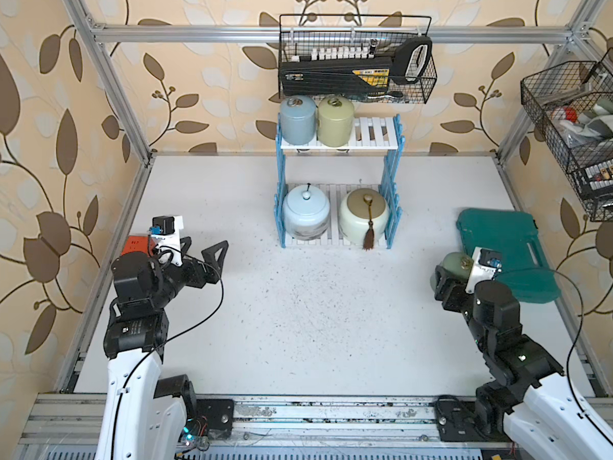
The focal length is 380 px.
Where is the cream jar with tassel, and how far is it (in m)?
(363, 211), 0.937 m
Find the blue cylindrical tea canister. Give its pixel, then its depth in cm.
(298, 113), 81.2 cm
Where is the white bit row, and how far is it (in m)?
(344, 52), 0.844 m
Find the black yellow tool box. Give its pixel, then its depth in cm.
(350, 76), 84.0 cm
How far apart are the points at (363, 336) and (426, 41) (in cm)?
68.3
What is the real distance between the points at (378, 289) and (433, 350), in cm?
17.8
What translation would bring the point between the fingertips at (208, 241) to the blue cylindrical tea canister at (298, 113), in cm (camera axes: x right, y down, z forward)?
18.8, -27.3, 2.8
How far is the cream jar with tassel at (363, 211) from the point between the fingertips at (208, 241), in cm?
38.5
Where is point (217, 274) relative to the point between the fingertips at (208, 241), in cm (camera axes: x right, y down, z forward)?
3.7, 5.2, -7.7
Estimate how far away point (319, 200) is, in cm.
94.9
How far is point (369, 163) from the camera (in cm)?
120.6
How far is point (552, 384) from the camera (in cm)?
55.0
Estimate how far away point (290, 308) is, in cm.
91.0
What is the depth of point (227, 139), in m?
1.222
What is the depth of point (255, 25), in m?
0.931
